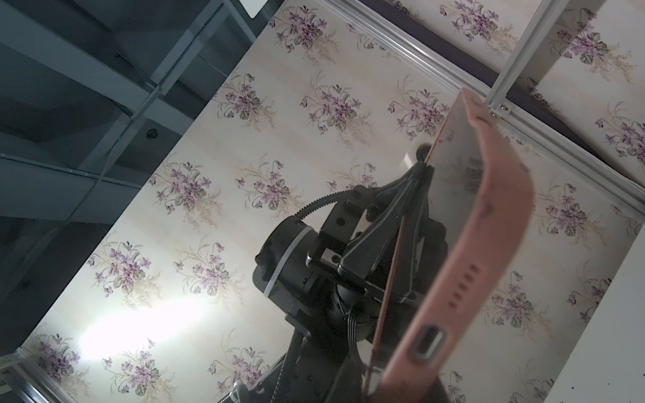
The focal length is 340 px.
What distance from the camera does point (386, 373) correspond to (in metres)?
0.077

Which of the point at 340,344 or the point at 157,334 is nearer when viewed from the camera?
the point at 340,344

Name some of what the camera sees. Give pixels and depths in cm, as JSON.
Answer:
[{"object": "pink phone case", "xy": [468, 263], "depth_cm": 6.2}]

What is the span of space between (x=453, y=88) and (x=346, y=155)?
0.288m

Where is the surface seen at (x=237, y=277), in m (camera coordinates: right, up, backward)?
(-0.176, -0.155, -0.803)

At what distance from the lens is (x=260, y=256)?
0.329 metres

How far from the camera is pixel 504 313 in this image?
26.28 inches

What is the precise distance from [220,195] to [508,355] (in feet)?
2.326

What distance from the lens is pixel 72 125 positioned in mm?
2653

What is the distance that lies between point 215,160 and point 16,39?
163.6 centimetres

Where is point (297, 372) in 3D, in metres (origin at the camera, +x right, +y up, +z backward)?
(-0.018, -0.140, -0.313)

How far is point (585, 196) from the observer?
649 mm

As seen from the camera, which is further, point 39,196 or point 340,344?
point 39,196

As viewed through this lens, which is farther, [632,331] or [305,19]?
[305,19]

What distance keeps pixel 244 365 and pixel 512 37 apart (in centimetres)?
83.6

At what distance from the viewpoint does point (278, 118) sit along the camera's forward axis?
82.6 centimetres

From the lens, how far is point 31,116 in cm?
260.3

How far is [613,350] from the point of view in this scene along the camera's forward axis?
0.480 meters
